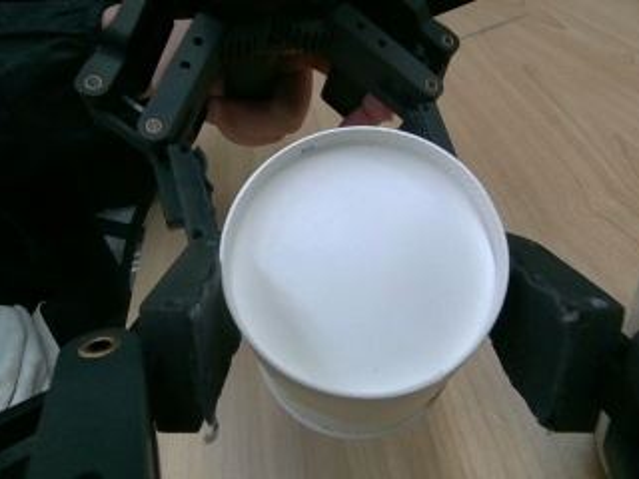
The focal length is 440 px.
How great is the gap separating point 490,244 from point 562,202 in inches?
8.21

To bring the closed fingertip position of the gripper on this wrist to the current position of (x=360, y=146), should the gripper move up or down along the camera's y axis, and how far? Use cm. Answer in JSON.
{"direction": "up", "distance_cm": 2.5}

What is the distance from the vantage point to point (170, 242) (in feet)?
1.147

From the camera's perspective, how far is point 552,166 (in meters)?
0.276

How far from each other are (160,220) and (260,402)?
0.682 feet

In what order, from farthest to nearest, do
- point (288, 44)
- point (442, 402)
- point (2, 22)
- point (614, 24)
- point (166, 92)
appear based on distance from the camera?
point (614, 24)
point (2, 22)
point (442, 402)
point (288, 44)
point (166, 92)

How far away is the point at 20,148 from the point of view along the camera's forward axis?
292mm

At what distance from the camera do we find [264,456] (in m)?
0.209

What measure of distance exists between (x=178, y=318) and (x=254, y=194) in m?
0.028

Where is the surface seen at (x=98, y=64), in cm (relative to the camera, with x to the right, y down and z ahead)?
(-7.0, -5.5, 13.7)

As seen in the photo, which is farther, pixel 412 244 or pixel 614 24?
pixel 614 24

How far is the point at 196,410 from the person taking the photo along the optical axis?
0.071m

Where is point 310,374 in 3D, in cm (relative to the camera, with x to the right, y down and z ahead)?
(-0.2, 2.3, 7.3)

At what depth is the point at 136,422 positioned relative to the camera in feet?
0.176

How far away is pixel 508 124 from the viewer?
0.316 metres

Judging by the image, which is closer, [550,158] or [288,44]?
[288,44]

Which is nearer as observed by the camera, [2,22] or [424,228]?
[424,228]

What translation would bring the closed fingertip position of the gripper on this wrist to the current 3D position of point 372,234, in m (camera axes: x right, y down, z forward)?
(0.000, -0.007, -0.031)

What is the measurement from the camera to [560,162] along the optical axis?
276 mm

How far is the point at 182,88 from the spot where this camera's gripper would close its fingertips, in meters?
0.080

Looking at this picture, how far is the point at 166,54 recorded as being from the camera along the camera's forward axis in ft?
0.507

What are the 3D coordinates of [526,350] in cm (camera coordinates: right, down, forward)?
(3.7, 2.0, 7.8)

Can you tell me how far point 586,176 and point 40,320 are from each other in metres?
0.393

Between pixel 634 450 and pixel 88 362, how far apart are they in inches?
3.17

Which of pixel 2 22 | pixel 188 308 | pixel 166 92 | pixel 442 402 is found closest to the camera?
pixel 188 308

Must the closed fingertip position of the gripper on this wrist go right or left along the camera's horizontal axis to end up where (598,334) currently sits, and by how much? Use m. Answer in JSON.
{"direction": "right", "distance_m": 0.033}

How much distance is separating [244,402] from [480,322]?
187 millimetres
